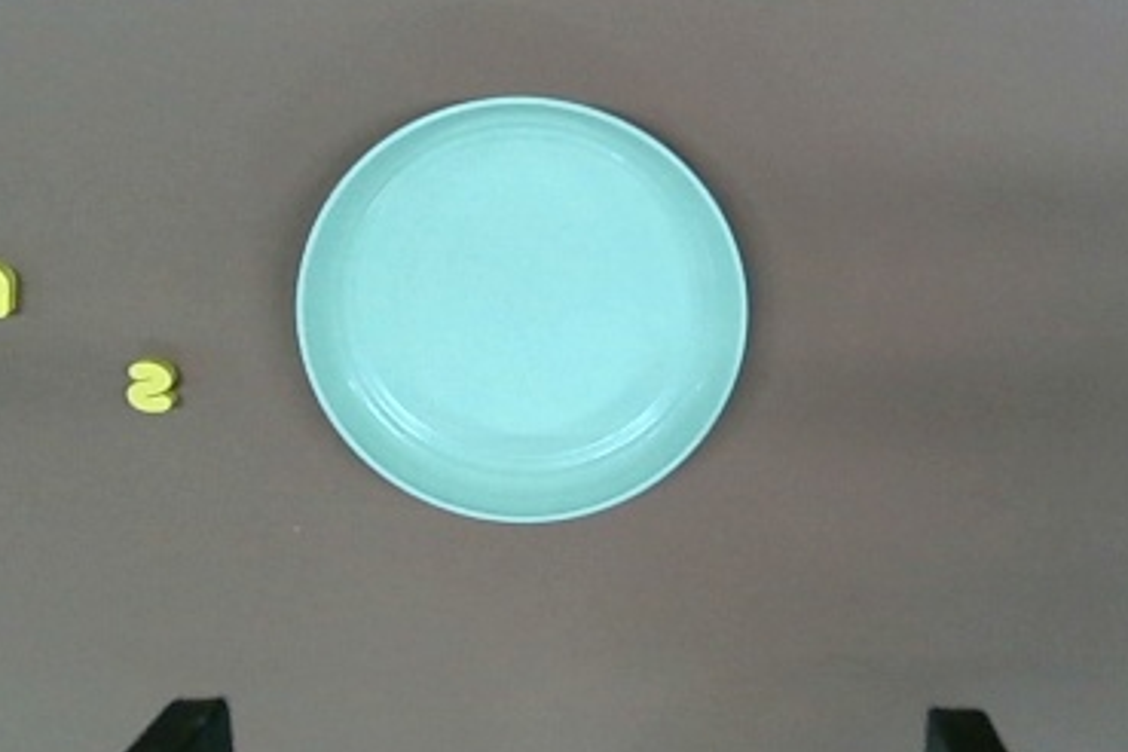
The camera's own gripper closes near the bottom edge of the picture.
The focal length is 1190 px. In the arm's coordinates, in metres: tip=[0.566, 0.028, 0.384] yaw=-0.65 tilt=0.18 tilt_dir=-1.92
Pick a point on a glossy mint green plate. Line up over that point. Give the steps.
Glossy mint green plate: at (521, 316)
Where the gripper would land: (588, 197)
Offset right in the image ≈ -0.033 m
Offset up in the image ≈ -0.056 m
Image right, in the arm's axes = (cos(yaw), sin(yaw)) = (cos(-0.65), sin(-0.65)) = (0.796, -0.605)
Image up, in the arm's axes = (-sin(yaw), cos(yaw)) = (0.605, 0.796)
Move = offset right × image right + offset up × image up = -0.033 × (0.796, -0.605) + (-0.056) × (0.605, 0.796) = (-0.060, -0.025) m
New position = tip + move = (0.566, 0.028) + (-0.060, -0.025) = (0.506, 0.003) m
Distance to move = √((-0.060)² + (-0.025)²) = 0.065 m
Lined up already (within 0.02 m)? 0.065 ≥ 0.02, so no
